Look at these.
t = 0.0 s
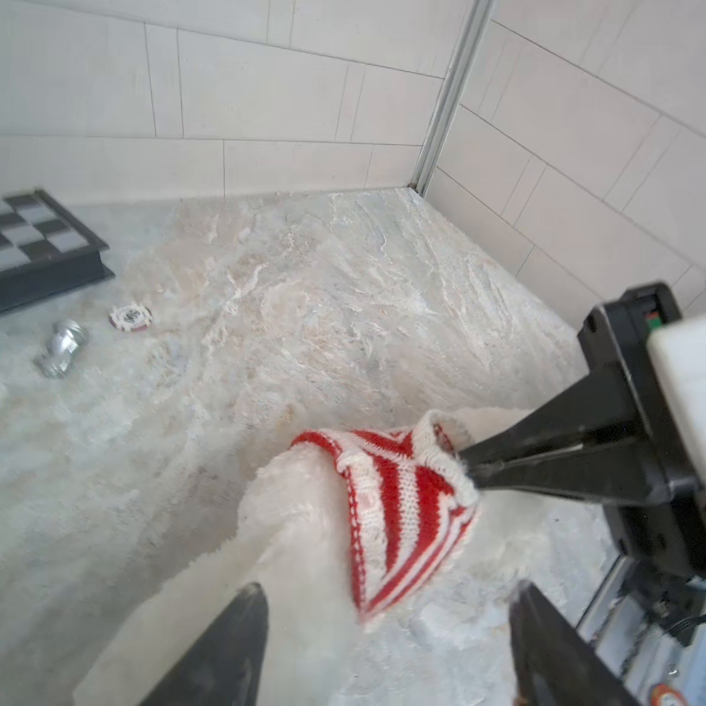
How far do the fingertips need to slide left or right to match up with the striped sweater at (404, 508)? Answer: 9 mm to the right
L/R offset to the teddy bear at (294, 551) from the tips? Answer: 33 mm to the left
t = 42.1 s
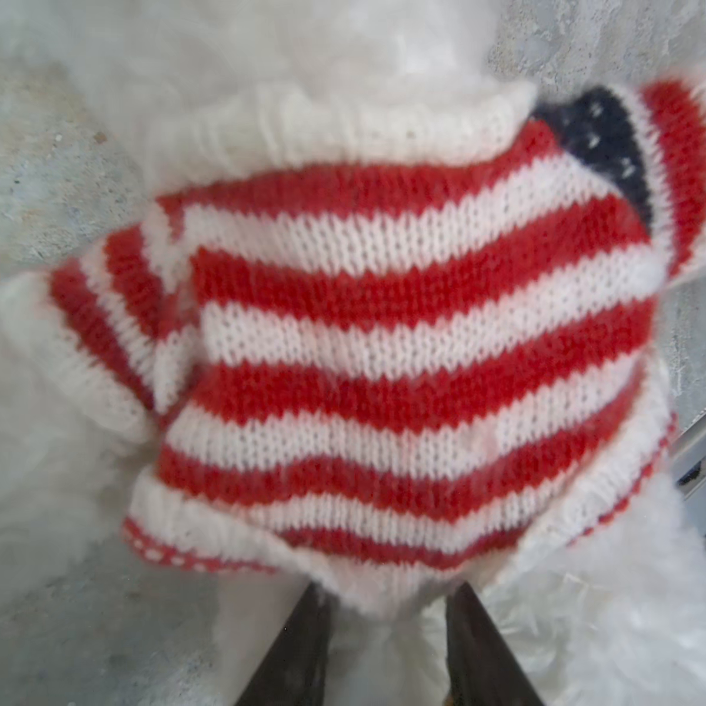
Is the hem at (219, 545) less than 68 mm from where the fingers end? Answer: yep
